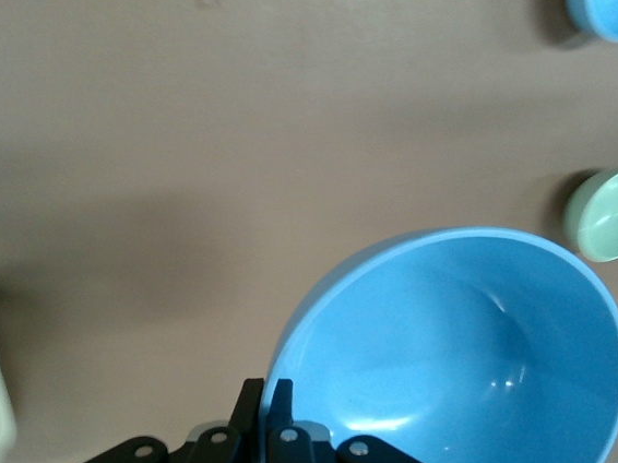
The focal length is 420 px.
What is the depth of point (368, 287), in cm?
17.5
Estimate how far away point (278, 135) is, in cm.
46.4
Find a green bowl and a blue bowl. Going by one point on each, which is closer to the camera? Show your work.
Green bowl: at (602, 215), depth ≈ 58.9 cm
Blue bowl: at (463, 346), depth ≈ 18.4 cm
Comparison: 18.4 < 58.9
Answer: blue bowl
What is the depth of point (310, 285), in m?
0.544
